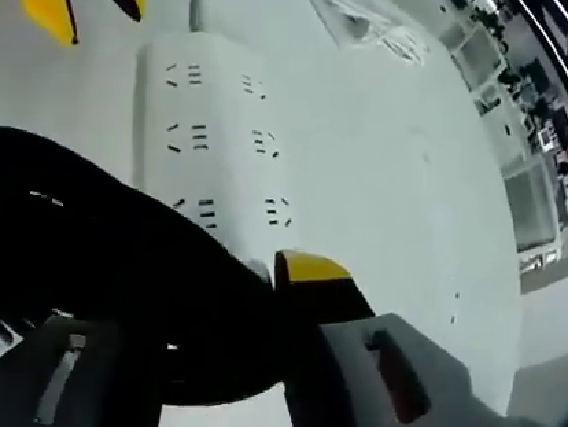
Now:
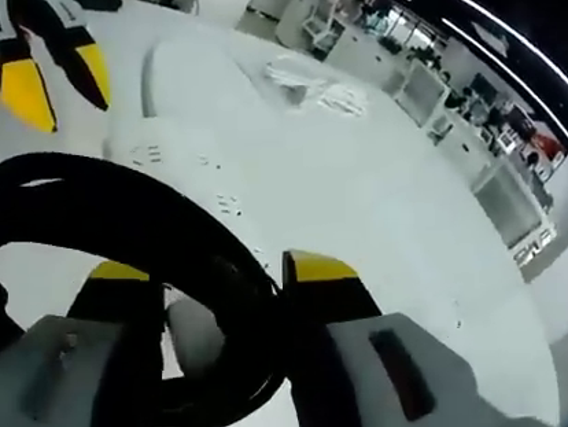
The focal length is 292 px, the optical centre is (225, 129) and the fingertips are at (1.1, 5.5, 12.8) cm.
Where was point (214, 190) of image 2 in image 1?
[253, 124]
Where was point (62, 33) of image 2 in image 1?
out of view
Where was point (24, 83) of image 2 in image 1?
out of view
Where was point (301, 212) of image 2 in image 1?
[338, 162]
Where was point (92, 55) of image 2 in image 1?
out of view
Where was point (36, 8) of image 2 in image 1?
out of view
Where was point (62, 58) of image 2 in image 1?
out of view
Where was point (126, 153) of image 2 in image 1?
[162, 71]
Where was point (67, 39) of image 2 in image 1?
out of view
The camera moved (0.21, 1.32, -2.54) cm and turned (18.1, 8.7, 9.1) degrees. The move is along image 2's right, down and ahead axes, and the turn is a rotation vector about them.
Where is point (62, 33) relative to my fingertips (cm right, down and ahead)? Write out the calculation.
Match in image 1: out of view, so can't triangulate
Depth by eye ≈ 18.2 cm
Right of the camera ≈ -12.0 cm
Down from the camera ≈ -7.0 cm
Offset = (right, down, depth) - fingertips = (-12.0, -7.0, 18.2) - (1.1, 5.5, 12.8) = (-13.1, -12.5, 5.4) cm
Between the fingers? no
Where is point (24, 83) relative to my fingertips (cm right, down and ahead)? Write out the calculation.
Match in image 1: out of view, so can't triangulate
Depth by eye ≈ 13.5 cm
Right of the camera ≈ -11.4 cm
Down from the camera ≈ -2.6 cm
Offset = (right, down, depth) - fingertips = (-11.4, -2.6, 13.5) - (1.1, 5.5, 12.8) = (-12.5, -8.1, 0.7) cm
Between the fingers? no
